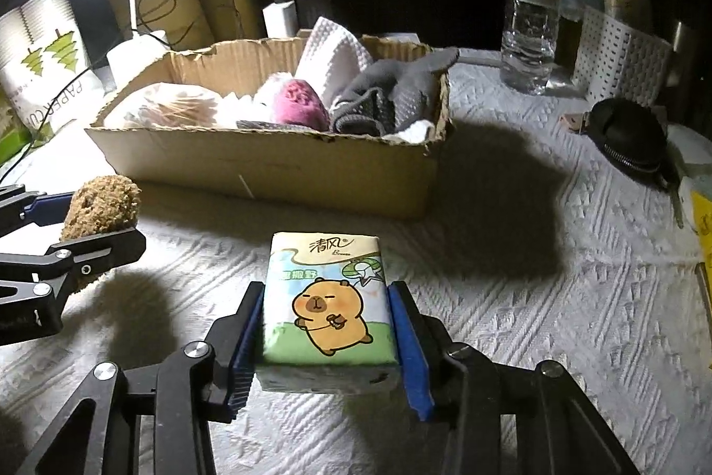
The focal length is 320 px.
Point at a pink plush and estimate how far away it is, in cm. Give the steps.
Pixel: (298, 104)
Endpoints: (274, 98), (325, 108)
Size in pixels = √((325 - 274)² + (108 - 98)²) = 52 px
Physical size ≈ 3.4 cm
Distance = focal length × physical size / size in pixels = 320 × 3.4 / 52 = 20.9 cm
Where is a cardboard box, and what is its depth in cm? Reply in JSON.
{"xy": [367, 175], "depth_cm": 16.4}
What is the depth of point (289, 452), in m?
0.11
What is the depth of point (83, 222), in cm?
13.0
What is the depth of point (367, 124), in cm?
17.8
